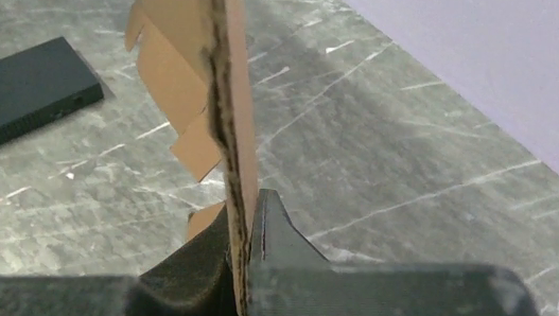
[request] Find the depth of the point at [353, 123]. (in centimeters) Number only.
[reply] 54
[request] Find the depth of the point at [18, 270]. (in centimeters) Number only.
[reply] 40
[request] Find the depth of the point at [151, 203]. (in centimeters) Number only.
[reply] 46
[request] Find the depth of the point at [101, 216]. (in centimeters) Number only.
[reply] 44
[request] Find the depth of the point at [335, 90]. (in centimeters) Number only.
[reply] 57
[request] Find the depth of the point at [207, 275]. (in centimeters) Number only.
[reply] 8
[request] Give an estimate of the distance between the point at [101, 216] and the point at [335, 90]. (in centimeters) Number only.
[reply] 31
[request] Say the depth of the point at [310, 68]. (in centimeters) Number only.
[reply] 59
